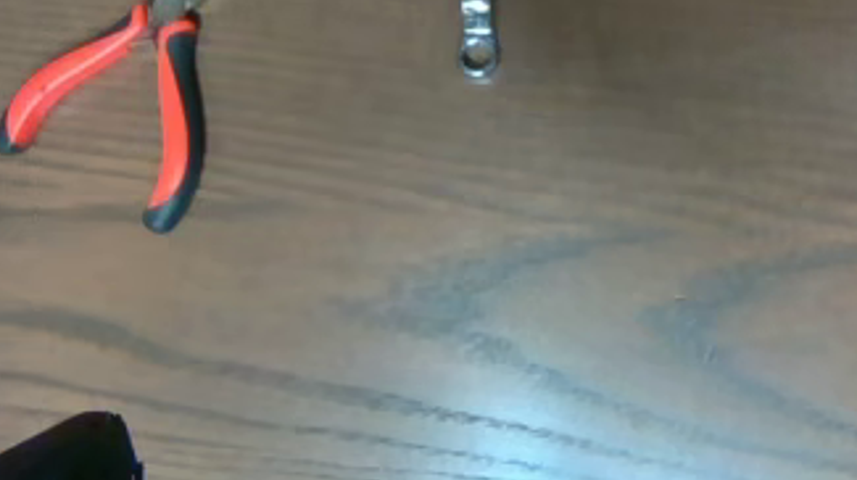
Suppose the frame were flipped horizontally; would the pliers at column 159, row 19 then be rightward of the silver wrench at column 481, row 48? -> Yes.
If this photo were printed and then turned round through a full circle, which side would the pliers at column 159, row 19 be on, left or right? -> Left.
